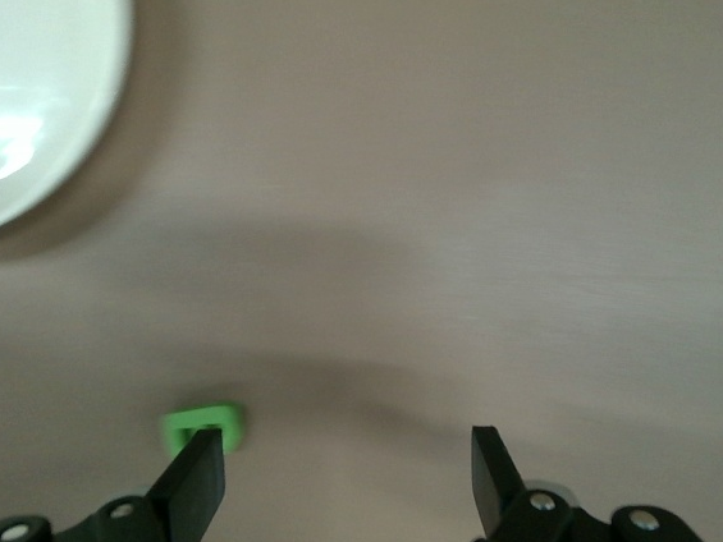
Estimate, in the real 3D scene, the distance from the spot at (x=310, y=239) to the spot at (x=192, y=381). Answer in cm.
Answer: 8.6cm
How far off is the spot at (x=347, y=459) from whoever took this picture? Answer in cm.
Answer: 23.0cm
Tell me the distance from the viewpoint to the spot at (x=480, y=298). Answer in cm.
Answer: 22.5cm
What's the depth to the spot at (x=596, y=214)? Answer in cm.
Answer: 22.2cm
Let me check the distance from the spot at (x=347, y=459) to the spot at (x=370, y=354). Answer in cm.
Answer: 5.0cm
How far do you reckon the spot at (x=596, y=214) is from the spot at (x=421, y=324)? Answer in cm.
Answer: 9.5cm
